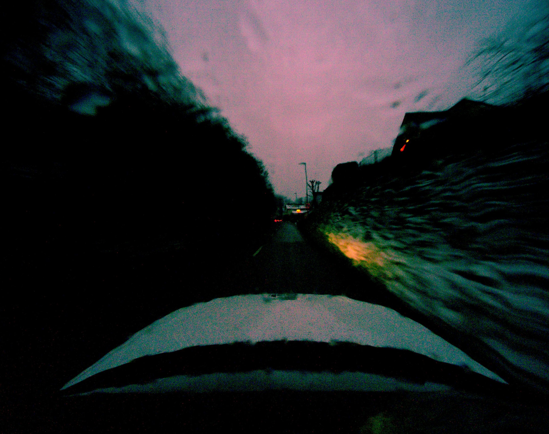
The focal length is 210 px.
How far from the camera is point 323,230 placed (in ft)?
33.2

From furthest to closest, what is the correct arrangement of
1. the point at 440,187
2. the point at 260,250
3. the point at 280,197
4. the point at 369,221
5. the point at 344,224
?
the point at 280,197, the point at 260,250, the point at 344,224, the point at 369,221, the point at 440,187

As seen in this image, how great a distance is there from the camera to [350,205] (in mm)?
9642

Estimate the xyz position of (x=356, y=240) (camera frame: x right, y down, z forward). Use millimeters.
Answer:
(2392, 741, 6311)

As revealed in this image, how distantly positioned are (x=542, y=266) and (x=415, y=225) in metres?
2.43

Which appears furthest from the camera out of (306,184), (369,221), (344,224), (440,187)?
(306,184)

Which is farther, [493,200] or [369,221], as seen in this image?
[369,221]

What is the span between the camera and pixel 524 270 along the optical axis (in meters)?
2.39

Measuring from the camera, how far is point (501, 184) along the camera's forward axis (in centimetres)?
357

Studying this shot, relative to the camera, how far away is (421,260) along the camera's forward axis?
3716 mm

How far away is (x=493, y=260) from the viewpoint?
9.07 ft

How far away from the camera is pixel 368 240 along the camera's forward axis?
5.68m

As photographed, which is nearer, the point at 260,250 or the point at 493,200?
the point at 493,200

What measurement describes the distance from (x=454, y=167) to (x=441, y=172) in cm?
33

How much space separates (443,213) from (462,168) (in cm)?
131

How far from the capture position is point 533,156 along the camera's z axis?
3454mm

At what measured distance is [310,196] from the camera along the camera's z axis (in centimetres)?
2359

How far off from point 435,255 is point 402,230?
1.39 meters

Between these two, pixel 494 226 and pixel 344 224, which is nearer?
pixel 494 226

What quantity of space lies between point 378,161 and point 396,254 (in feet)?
21.1

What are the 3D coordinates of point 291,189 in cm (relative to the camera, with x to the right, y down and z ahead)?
(147, -300, 2380)

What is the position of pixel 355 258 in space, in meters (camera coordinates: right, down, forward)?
(2.05, 1.13, 5.49)

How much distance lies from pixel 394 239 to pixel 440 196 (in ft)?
4.48
